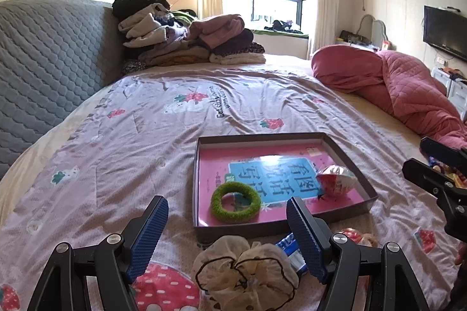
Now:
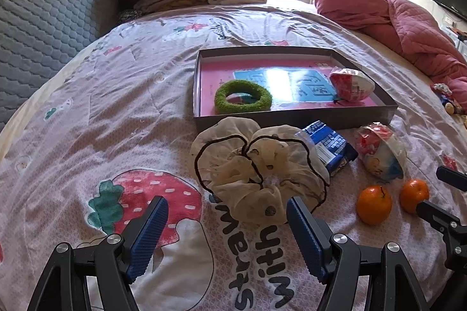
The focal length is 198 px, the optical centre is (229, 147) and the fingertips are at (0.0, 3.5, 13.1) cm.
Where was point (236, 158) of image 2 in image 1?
[227, 269]
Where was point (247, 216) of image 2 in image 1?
[233, 306]
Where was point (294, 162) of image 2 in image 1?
[271, 273]
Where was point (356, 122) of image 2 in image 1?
[335, 217]
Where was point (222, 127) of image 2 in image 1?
[216, 248]
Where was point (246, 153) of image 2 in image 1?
[234, 267]
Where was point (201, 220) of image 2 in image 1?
[199, 308]
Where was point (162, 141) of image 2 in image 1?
[165, 234]
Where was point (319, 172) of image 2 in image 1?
[290, 279]
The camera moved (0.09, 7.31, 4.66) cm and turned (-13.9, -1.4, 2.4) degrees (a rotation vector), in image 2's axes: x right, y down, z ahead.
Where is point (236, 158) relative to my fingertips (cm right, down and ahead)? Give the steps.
Same point in image 1: (227, 269)
Lens distortion: too large to triangulate
Depth by eye ≈ 14.9 cm
Right of the camera = (x - centre x) × depth / focal length = (236 - 229) × 14.9 / 198 = 0.5 cm
Down from the camera = (y - centre y) × depth / focal length = (158 - 147) × 14.9 / 198 = 0.8 cm
Offset = (right, down, depth) - fingertips = (0.5, 0.8, 14.9) - (0.0, 3.5, 13.1) = (0.5, -2.7, 1.8) cm
Between the fingers? no
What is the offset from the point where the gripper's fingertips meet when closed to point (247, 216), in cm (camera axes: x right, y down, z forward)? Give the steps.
Same point in image 1: (233, 306)
Lens distortion: too large to triangulate
Depth by eye ≈ 13.7 cm
Right of the camera ≈ 1.3 cm
Down from the camera ≈ 5.0 cm
Offset = (right, down, depth) - fingertips = (1.3, 5.0, 13.7) - (0.0, 3.5, 13.1) = (1.3, 1.5, 0.6) cm
Between the fingers? maybe
